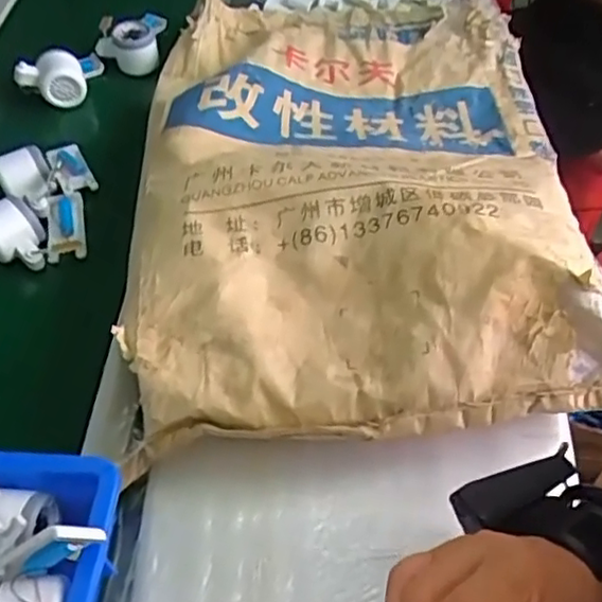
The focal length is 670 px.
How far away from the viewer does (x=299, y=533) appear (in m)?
0.552

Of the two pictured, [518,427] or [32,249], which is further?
[32,249]

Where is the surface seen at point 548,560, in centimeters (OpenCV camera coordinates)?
(12.3, 12.9, 32.0)

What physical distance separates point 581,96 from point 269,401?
861 mm

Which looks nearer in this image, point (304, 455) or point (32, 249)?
point (304, 455)

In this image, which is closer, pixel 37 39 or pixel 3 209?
pixel 3 209

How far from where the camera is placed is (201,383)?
0.563 m

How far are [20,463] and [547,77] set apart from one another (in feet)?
3.052

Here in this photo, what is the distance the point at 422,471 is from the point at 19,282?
0.480 metres

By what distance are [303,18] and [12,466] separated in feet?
2.483

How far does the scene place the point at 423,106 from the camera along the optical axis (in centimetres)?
88.4

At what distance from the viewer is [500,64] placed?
93.4cm

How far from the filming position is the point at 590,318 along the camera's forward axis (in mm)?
550

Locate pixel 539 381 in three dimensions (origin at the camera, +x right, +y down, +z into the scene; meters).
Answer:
(0.205, 0.069, 0.562)

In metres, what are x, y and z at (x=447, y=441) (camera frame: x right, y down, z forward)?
(0.127, 0.121, 0.567)

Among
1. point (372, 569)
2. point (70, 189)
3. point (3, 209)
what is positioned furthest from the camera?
point (70, 189)

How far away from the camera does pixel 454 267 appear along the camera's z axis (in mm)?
584

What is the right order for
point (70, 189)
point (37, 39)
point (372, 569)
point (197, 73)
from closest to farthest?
1. point (372, 569)
2. point (70, 189)
3. point (197, 73)
4. point (37, 39)

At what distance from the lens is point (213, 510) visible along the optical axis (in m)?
0.560

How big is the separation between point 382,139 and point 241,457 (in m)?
0.446

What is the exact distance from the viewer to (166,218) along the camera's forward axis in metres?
0.656

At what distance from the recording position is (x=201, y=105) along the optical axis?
2.608ft

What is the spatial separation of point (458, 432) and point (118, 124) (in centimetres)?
65.4
